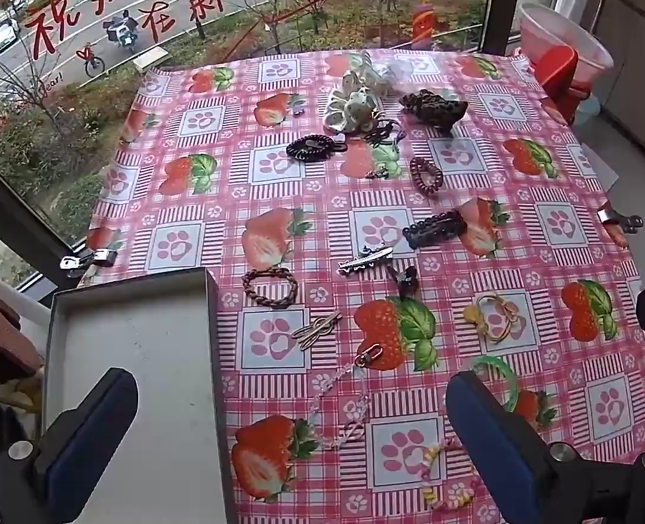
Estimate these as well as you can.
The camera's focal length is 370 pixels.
<question>how far past the surface at (107, 426) is the surface at (25, 172), depth-wise</question>
<answer>roughly 54.7 cm</answer>
<question>which one is more distant the surface at (174, 152) or the strawberry tablecloth at (556, 228)</question>
<answer>the surface at (174, 152)</answer>
<question>Guess how far the empty grey tray at (146, 395) is from the lens.</question>
<answer>roughly 34.0 cm</answer>
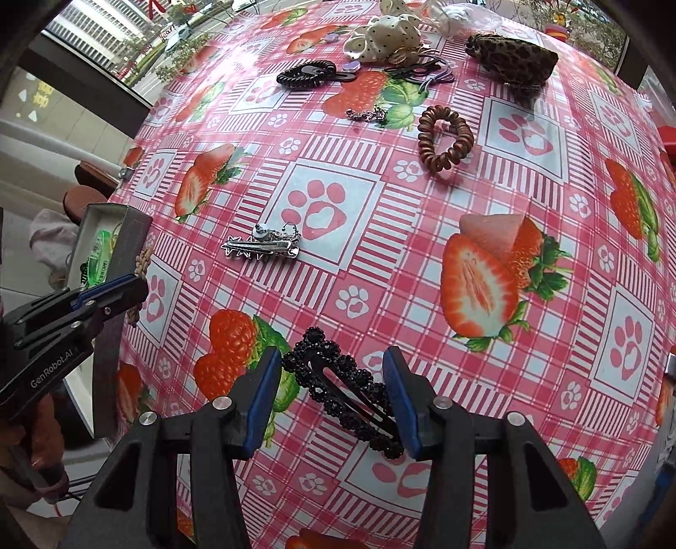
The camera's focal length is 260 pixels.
<question>which one is more distant the tray at (127, 241) or the surface at (355, 310)</question>
<answer>the tray at (127, 241)</answer>
<question>Guess how far the surface at (318, 365) is from the lens.</question>
<answer>roughly 11.6 cm</answer>
